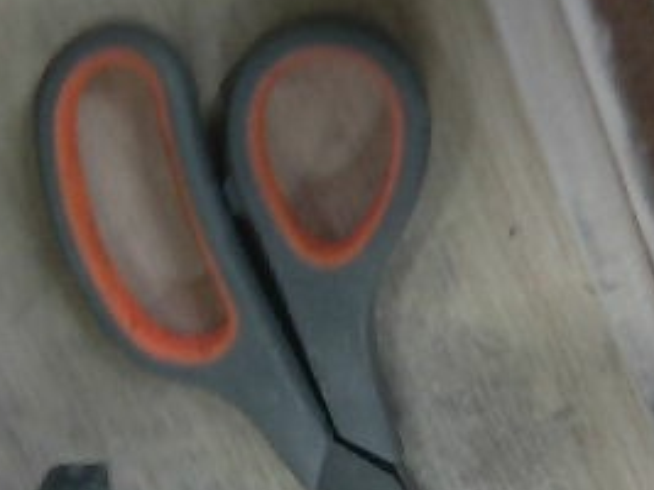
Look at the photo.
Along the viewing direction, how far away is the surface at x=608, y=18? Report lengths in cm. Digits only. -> 15
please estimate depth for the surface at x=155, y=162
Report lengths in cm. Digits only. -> 23
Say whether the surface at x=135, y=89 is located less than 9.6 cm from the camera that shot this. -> No
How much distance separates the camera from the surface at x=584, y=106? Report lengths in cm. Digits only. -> 19
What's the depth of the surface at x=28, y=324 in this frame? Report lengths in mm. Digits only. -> 245
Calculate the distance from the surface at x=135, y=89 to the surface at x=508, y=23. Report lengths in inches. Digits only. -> 3
